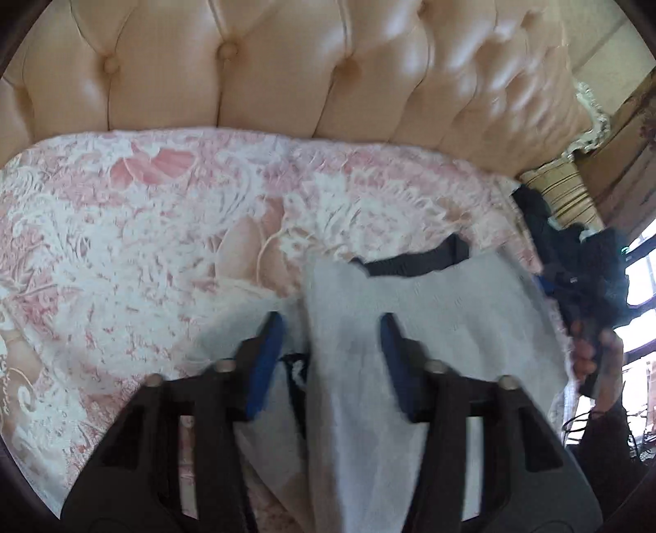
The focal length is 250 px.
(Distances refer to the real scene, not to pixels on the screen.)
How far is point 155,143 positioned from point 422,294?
0.273 m

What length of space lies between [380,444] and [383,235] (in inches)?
6.99

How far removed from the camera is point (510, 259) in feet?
0.893

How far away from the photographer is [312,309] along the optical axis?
0.474 feet

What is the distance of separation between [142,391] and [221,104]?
11.36 inches

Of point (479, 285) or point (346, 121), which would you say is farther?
point (346, 121)

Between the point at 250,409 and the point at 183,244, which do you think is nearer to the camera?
the point at 250,409

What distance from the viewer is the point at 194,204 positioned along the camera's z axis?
161 millimetres

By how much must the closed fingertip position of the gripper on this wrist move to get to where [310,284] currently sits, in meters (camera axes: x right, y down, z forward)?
(-0.012, -0.019, 0.024)

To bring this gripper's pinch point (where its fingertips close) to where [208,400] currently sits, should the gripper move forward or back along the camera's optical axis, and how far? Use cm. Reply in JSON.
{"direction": "back", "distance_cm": 6.9}

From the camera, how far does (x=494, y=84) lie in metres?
0.292

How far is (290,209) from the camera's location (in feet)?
0.680

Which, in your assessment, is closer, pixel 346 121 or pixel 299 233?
pixel 299 233

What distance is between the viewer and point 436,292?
0.206 meters

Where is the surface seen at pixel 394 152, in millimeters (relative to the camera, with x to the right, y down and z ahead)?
(100, -168, 364)

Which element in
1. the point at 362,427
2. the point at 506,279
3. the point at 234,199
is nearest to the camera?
the point at 362,427

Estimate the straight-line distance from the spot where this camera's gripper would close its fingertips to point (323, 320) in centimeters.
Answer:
1.3

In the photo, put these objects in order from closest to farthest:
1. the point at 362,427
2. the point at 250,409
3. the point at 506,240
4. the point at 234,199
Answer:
1. the point at 250,409
2. the point at 362,427
3. the point at 234,199
4. the point at 506,240

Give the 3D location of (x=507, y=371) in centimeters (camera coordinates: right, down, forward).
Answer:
(16.6, 10.5, 17.9)

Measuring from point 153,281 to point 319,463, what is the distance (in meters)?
0.131

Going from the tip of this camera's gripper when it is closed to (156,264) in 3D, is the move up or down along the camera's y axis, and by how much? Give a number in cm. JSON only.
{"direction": "up", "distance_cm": 3.2}

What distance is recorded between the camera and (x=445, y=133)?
386mm

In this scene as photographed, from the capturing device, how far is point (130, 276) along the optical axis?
11.4cm

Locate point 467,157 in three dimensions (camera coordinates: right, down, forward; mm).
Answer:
(301, -226, 470)

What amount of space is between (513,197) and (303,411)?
2.233 ft

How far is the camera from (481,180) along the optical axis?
48.3 centimetres

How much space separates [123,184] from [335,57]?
0.247m
